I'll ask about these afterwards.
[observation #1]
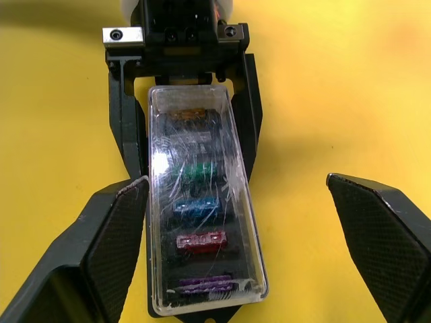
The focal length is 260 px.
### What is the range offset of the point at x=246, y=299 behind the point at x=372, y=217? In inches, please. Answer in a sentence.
Subtracting the depth of the point at x=372, y=217 from that of the point at x=246, y=299 gives 0.9 in.

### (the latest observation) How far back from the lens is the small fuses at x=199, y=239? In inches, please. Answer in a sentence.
The photo places the small fuses at x=199, y=239 at a depth of 4.3 in.

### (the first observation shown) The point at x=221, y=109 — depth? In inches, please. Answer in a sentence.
The camera sees the point at x=221, y=109 at a depth of 5.4 in.

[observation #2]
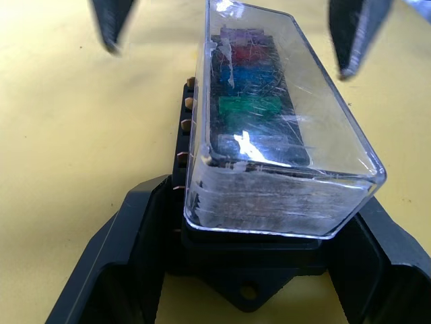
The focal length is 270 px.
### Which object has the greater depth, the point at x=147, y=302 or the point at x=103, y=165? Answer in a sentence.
For the point at x=147, y=302 versus the point at x=103, y=165, the deeper object is the point at x=103, y=165.

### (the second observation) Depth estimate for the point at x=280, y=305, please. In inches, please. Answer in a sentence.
From the lens, the point at x=280, y=305 is about 3.3 in away.

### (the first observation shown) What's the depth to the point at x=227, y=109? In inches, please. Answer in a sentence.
The z-distance from the camera to the point at x=227, y=109 is 5.4 in.

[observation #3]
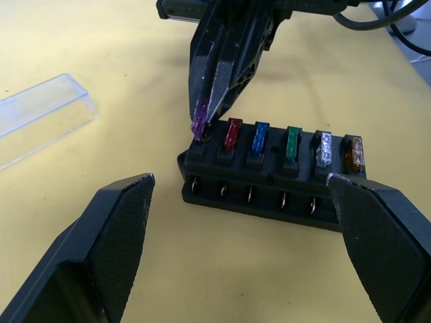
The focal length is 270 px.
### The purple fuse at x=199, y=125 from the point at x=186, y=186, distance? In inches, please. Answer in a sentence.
The real-world distance between the purple fuse at x=199, y=125 and the point at x=186, y=186 is approximately 1.5 in.

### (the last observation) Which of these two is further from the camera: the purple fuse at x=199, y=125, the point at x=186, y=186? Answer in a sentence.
Of the purple fuse at x=199, y=125 and the point at x=186, y=186, the more remote from the camera is the point at x=186, y=186.

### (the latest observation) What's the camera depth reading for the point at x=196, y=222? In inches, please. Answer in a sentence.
The depth of the point at x=196, y=222 is 5.8 in.

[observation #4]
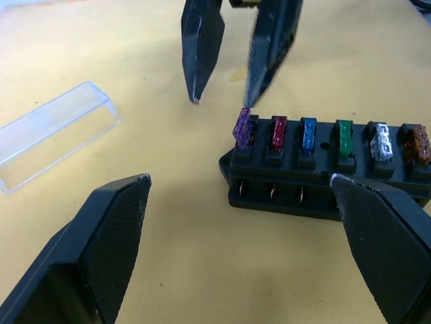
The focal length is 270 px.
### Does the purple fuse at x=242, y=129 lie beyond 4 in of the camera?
Yes.

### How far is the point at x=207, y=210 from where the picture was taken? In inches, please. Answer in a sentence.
Measured from the camera, the point at x=207, y=210 is 5.9 in away.

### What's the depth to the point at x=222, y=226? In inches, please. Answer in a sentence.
The point at x=222, y=226 lies at roughly 5.6 in from the camera.

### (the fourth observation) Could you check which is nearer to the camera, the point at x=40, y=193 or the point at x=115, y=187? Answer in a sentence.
Of the point at x=40, y=193 and the point at x=115, y=187, the camera is closer to the point at x=115, y=187.

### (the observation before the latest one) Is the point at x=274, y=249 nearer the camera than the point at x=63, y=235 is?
No.

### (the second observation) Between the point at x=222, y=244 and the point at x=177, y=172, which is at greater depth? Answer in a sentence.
Of the point at x=222, y=244 and the point at x=177, y=172, the one with the larger depth is the point at x=177, y=172.

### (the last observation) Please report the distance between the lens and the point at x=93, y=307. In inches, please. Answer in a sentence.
The point at x=93, y=307 sits 2.4 in from the camera.

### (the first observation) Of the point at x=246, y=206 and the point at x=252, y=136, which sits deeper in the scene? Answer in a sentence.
Comparing the point at x=246, y=206 with the point at x=252, y=136, the object at greater depth is the point at x=252, y=136.

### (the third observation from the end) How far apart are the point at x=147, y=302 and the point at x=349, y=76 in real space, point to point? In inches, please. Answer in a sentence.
The estimated distance from the point at x=349, y=76 to the point at x=147, y=302 is 3.3 in.

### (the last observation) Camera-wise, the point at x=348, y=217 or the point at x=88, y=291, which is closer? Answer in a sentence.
Between the point at x=348, y=217 and the point at x=88, y=291, the lens is nearest to the point at x=88, y=291.

